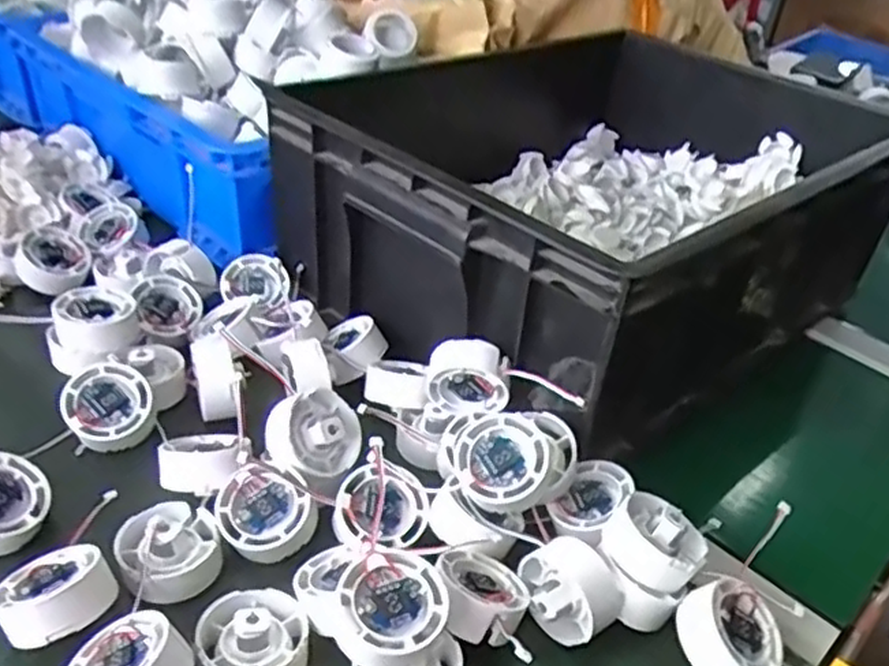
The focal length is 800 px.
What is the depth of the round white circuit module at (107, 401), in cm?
52.6
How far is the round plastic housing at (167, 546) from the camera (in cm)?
44.8
